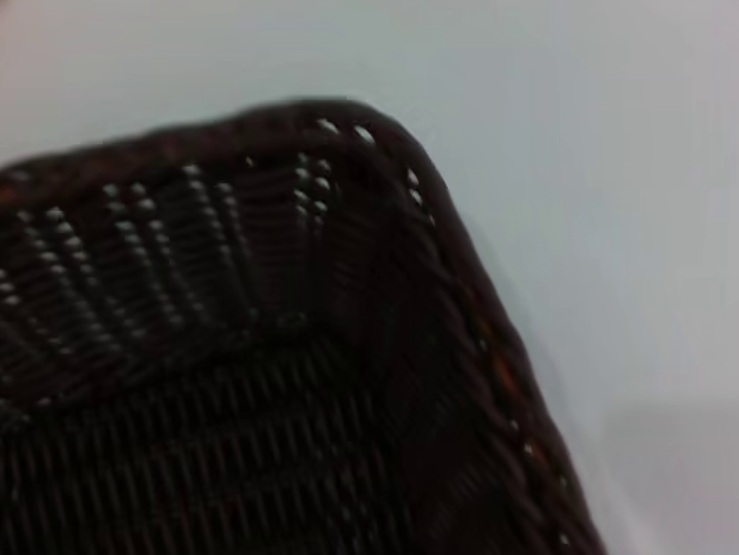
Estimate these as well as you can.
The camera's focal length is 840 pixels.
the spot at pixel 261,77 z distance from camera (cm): 36.9
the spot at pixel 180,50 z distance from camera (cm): 37.8
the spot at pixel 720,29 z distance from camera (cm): 37.0
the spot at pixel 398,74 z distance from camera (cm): 36.6
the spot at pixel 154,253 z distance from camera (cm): 25.2
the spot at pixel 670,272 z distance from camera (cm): 31.5
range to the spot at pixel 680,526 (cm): 27.2
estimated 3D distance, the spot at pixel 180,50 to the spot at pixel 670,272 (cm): 23.0
